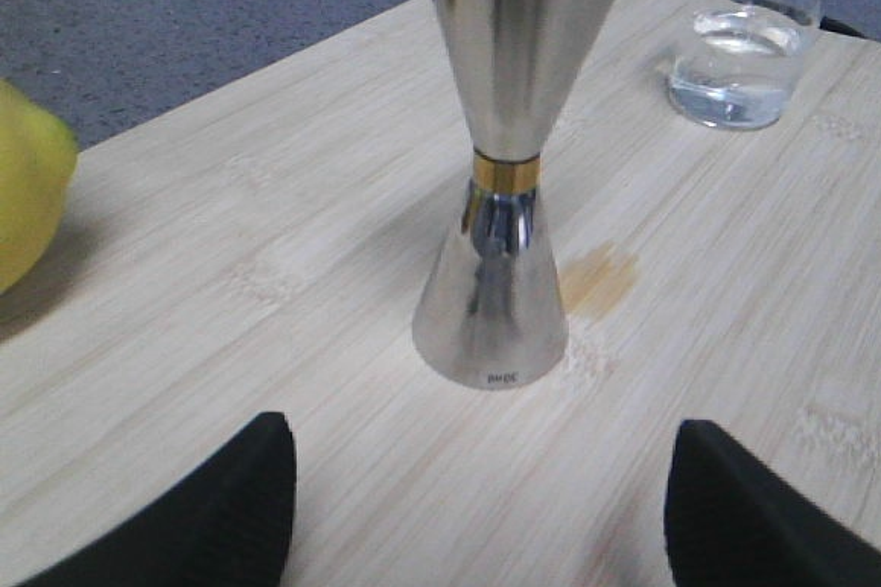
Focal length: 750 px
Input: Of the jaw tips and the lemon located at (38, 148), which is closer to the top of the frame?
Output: the lemon located at (38, 148)
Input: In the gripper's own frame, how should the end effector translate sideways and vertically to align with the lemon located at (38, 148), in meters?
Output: 0.101 m left / 0.034 m up
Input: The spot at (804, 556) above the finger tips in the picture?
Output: no
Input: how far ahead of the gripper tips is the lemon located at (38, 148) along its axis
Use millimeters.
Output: 74 mm
